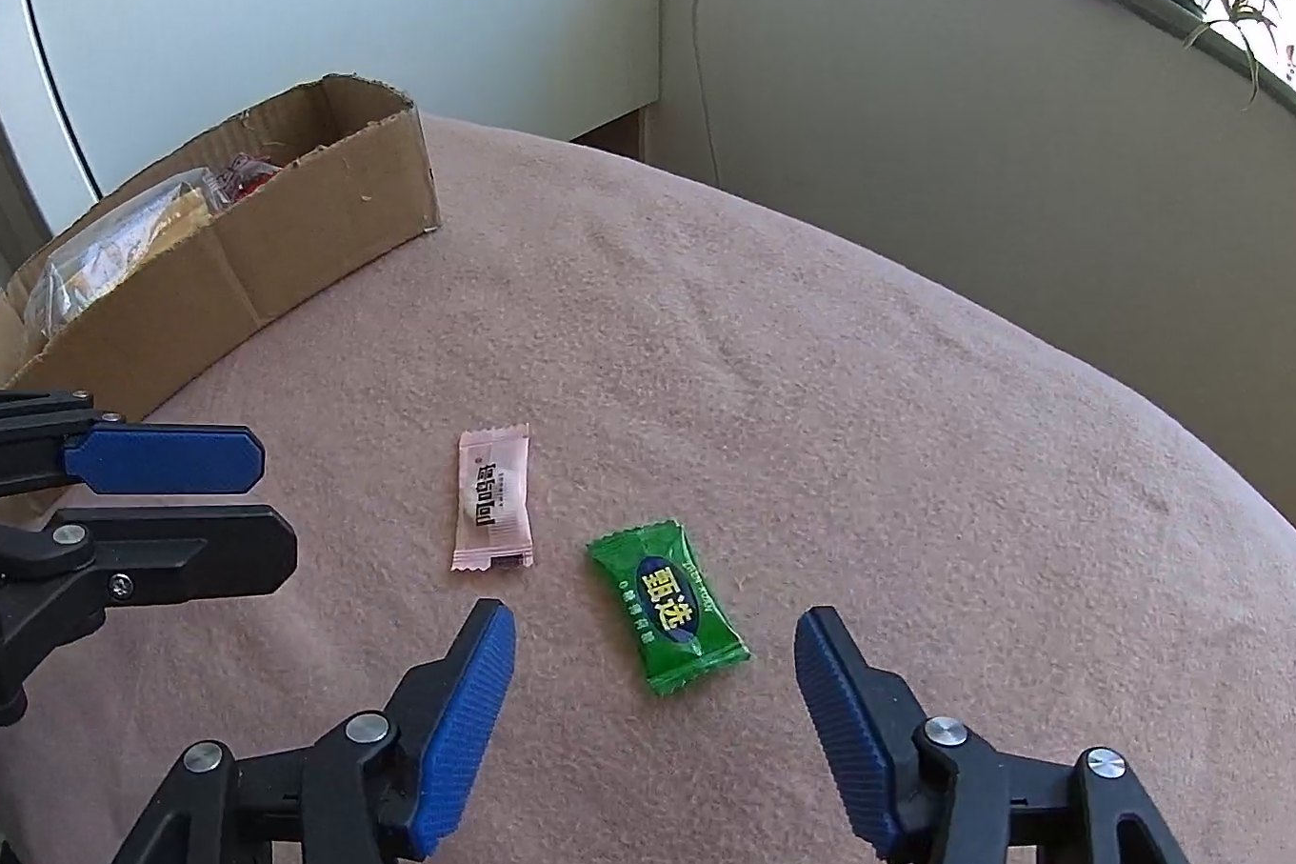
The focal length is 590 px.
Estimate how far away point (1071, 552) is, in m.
0.15
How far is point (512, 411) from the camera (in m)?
0.18
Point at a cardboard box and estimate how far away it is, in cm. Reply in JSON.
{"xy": [351, 192], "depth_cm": 20.4}
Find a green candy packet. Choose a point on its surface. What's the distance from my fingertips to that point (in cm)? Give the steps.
Where the fingertips would meet: pixel (653, 627), depth ≈ 12.9 cm
Green candy packet: pixel (685, 635), depth ≈ 13.6 cm
Forward = object depth − fingertip depth = 13.6 − 12.9 = 0.7 cm
Right of the fingertips ≈ 0.8 cm
Down from the fingertips ≈ 0.4 cm
Straight-line distance = √(forward² + right² + down²) = √(0.7² + 0.8² + 0.4²) = 1.1 cm
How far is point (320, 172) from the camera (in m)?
0.19
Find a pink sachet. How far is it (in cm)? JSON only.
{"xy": [494, 459], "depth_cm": 16.9}
